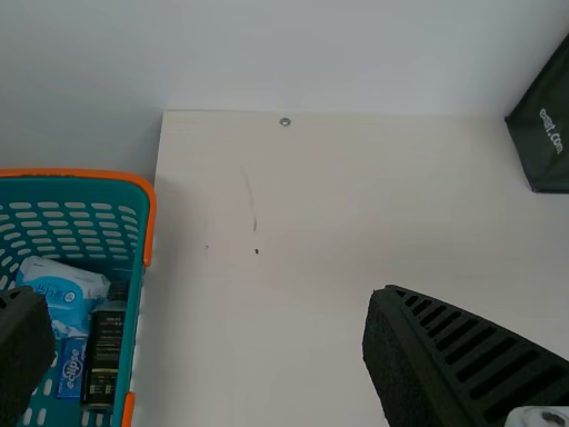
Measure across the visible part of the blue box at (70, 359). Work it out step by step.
Real span ≈ 7.6 cm
Opposite edges: (67, 398), (73, 338)
Apparent span = √((73 - 67)² + (398 - 338)²) = 60 px
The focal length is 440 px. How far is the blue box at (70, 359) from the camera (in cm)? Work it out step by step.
Distance from the camera = focal length · real span / apparent span = 440 · 7.6 / 60 = 55.7 cm
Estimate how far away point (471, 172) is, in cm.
55.8
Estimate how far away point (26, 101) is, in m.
0.596
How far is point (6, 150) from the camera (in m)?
0.683
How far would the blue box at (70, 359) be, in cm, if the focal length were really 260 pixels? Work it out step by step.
Distance from the camera = focal length · real span / apparent span = 260 · 7.6 / 60 = 32.9 cm
